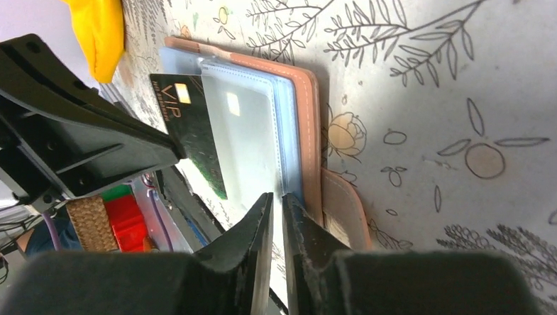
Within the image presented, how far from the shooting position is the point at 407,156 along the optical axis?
0.306ft

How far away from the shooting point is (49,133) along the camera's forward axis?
0.19m

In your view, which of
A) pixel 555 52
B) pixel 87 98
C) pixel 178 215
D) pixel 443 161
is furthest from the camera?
pixel 178 215

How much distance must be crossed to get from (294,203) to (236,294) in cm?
6.3

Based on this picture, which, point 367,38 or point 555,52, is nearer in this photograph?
point 555,52

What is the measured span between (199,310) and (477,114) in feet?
0.24

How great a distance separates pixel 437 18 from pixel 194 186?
10.75 inches

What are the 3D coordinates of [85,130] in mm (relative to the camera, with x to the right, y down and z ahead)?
(-122, -17, 193)

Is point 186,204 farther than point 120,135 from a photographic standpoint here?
Yes

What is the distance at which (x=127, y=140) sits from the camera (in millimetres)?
194

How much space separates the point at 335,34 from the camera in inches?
3.95

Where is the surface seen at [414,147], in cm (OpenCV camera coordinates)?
(4.0, -0.3, 9.0)

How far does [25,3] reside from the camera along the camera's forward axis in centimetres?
54.4

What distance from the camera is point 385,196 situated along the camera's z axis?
0.11 m

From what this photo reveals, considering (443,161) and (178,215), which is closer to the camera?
(443,161)

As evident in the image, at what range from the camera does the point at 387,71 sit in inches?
3.52

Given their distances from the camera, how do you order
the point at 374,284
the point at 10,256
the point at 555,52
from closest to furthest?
the point at 374,284 → the point at 555,52 → the point at 10,256

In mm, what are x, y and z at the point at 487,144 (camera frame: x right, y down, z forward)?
(51, -3, 74)

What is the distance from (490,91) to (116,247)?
98.1 cm

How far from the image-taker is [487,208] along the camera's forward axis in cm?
7.8

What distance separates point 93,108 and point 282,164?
5.39 inches

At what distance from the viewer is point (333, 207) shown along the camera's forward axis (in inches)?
5.20

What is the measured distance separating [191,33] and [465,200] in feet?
0.57
